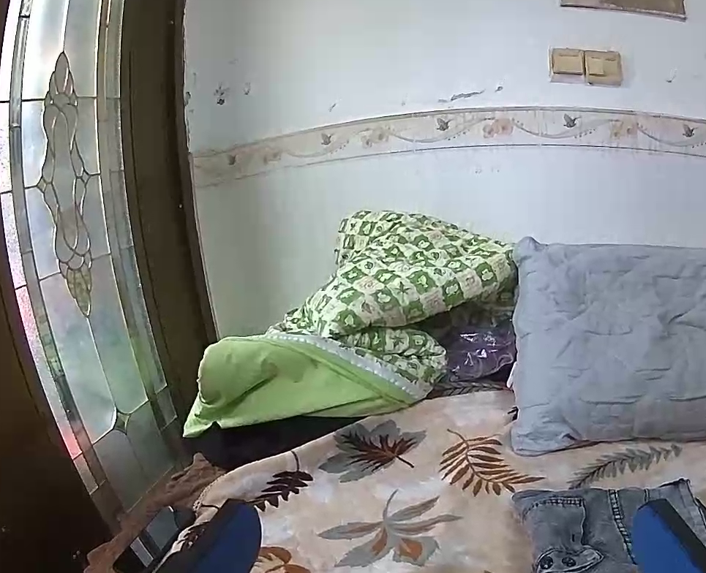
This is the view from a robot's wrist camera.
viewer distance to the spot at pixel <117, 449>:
91.2 cm.
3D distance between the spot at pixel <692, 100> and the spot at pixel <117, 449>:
159.5 cm.
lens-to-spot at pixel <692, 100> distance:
79.6 cm.
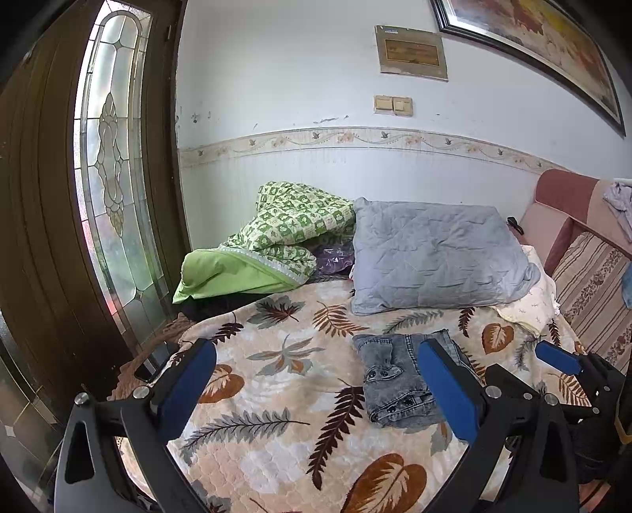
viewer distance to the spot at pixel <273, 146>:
99.1 cm.
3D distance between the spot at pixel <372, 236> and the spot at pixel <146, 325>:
99.8 cm.
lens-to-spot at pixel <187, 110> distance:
93.7 cm.
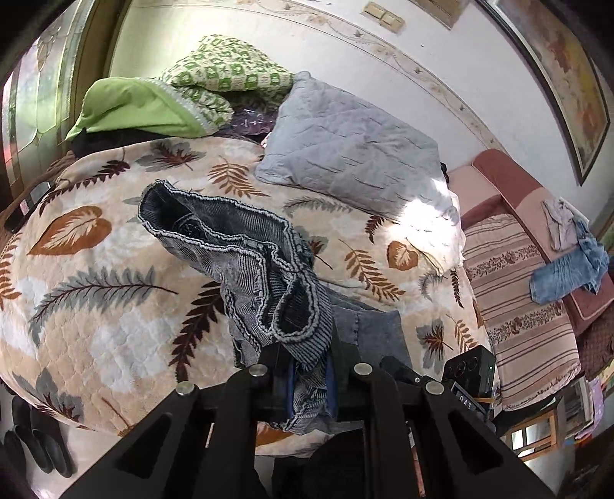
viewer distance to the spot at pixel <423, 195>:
63.1 cm.
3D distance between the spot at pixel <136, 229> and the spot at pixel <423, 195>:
72.4 cm.
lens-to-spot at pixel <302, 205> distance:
56.0 cm.
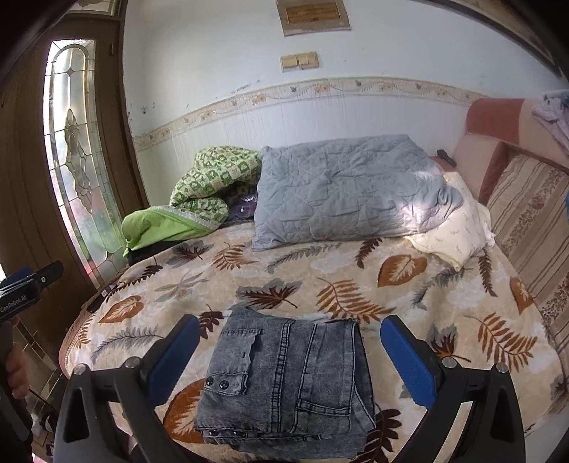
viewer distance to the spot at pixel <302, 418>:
20.1 cm.
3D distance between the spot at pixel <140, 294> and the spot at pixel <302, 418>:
56.1 cm.
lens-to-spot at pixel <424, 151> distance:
62.6 cm.
